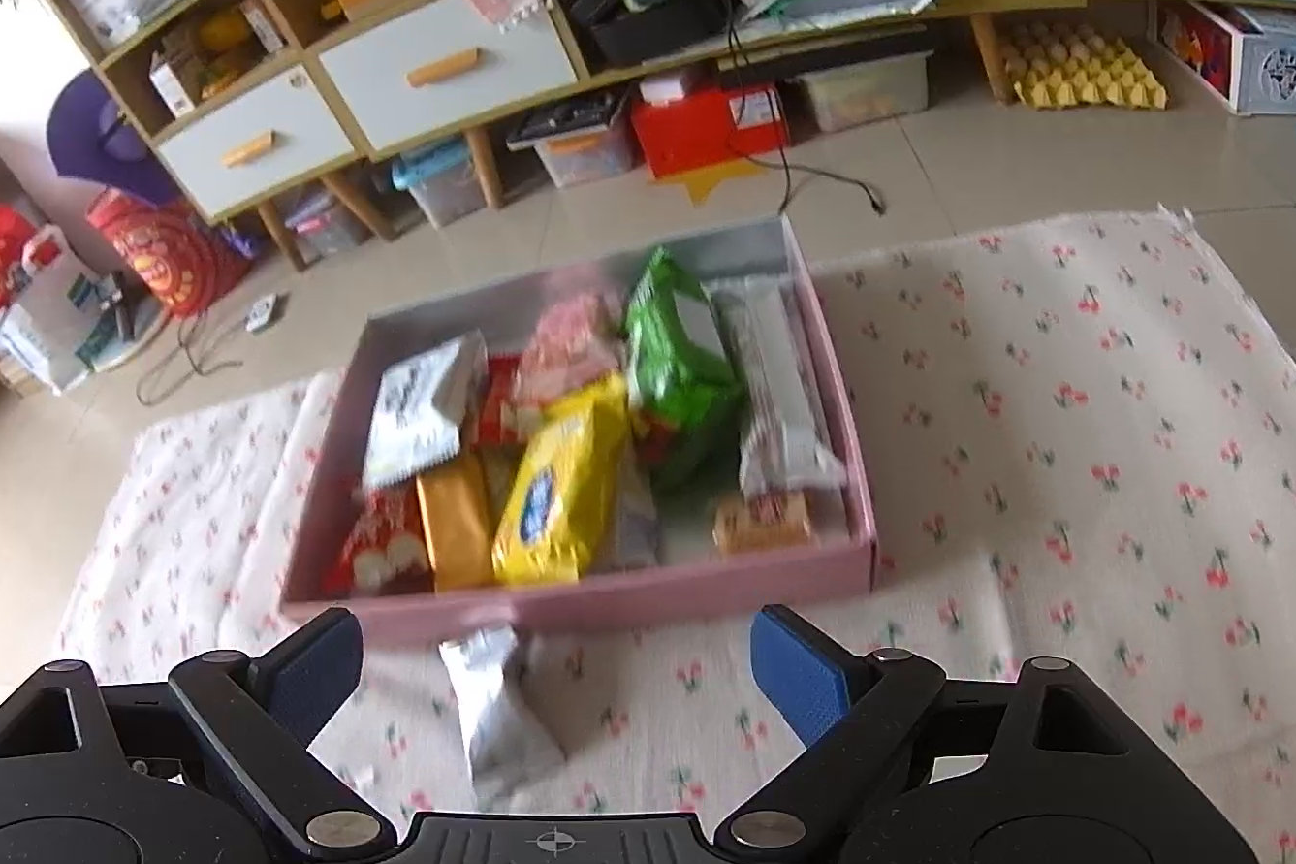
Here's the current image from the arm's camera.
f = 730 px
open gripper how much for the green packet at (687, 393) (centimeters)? Approx. 4.3 cm
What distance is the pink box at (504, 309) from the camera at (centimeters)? Approx. 40.1 cm
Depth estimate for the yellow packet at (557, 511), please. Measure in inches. Approx. 10.7 in
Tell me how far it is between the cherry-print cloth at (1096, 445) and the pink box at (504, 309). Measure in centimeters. Approx. 31.1 cm
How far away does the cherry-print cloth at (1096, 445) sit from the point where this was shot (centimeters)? Approx. 24.7 cm
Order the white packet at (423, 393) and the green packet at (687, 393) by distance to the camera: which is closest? The green packet
